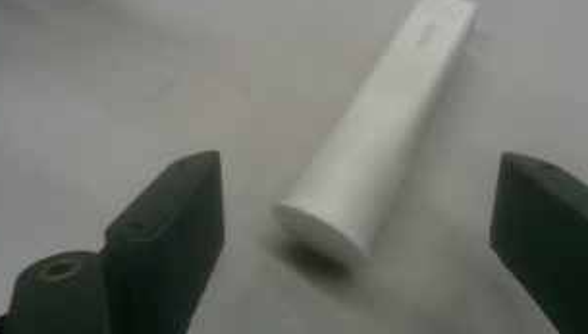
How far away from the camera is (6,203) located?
137 millimetres

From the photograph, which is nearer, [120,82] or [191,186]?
[191,186]

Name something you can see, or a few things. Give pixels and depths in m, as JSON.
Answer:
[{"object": "white tube", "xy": [384, 122], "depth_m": 0.107}]

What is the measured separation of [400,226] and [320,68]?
0.206 feet

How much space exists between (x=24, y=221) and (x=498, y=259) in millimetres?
139

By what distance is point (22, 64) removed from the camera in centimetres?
16.5

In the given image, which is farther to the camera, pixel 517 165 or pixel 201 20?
pixel 201 20

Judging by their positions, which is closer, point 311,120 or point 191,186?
point 191,186

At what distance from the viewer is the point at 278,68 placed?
14.9 cm

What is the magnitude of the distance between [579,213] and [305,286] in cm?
6.9

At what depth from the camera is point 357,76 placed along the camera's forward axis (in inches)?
5.66

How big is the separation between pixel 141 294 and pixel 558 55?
14.8 cm

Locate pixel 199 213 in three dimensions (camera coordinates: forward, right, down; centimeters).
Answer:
(8.1, -1.8, 0.9)

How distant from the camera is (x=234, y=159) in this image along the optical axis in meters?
0.134

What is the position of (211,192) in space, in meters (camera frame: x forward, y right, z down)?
(0.087, -0.017, 0.005)

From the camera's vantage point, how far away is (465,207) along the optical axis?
118 millimetres

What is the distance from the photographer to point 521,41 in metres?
0.142

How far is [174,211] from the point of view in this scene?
0.236 ft
